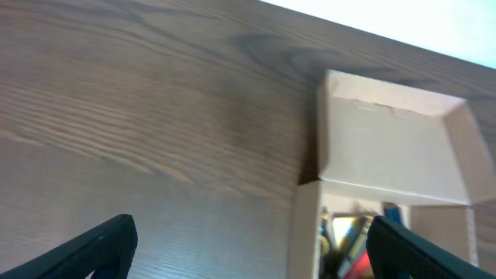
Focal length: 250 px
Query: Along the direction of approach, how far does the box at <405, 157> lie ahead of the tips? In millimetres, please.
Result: About 209 mm.
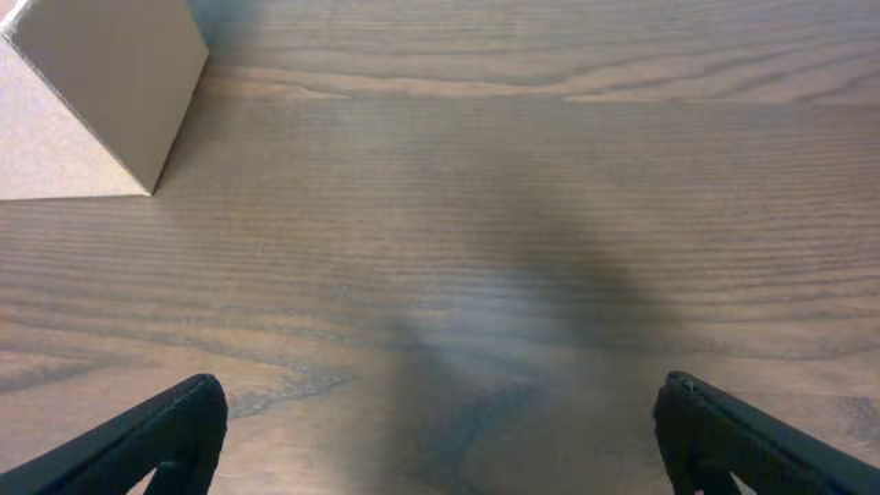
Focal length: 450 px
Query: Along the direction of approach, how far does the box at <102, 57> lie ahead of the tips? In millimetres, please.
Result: About 158 mm.
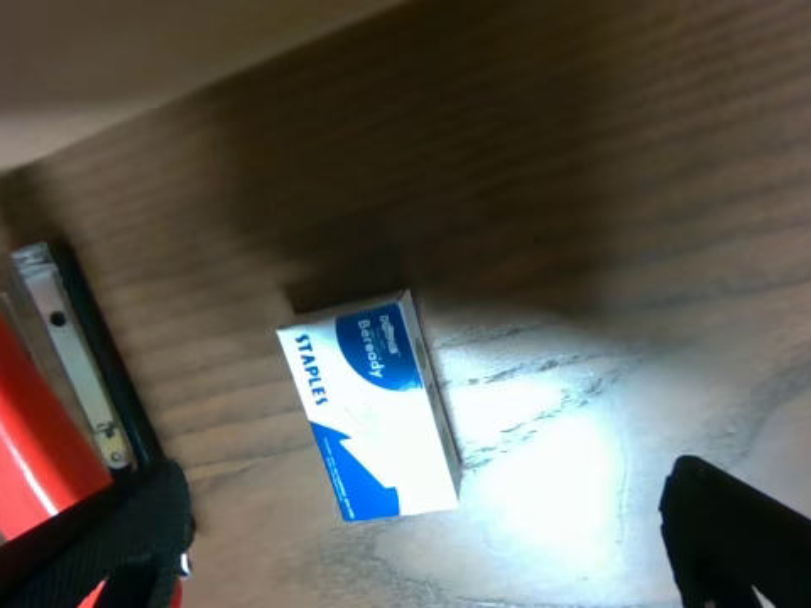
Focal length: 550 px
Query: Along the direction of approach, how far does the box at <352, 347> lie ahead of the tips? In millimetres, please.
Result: About 34 mm.
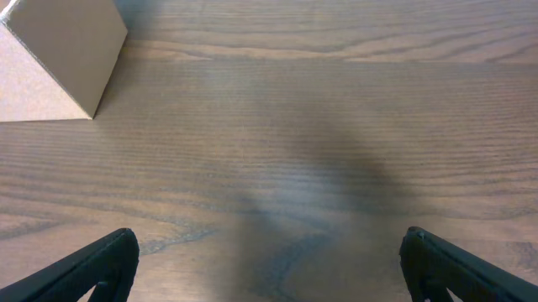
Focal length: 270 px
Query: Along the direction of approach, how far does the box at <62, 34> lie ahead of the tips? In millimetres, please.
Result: About 158 mm.
